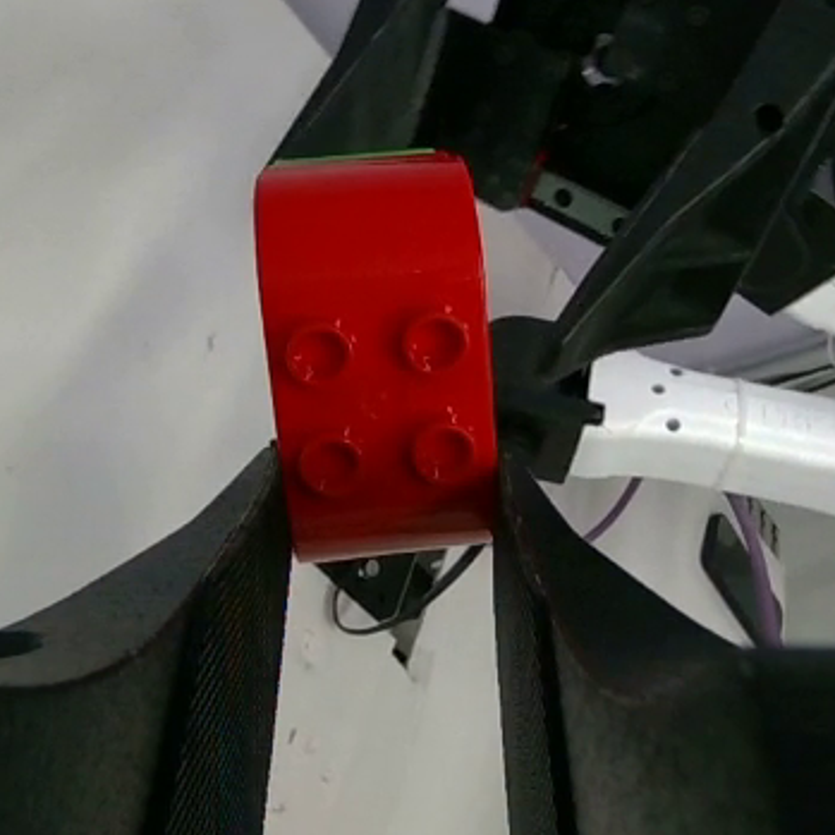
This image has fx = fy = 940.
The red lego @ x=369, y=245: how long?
5.7 cm

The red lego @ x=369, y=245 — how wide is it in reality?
3.0 cm

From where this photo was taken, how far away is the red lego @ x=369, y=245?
12.7 cm

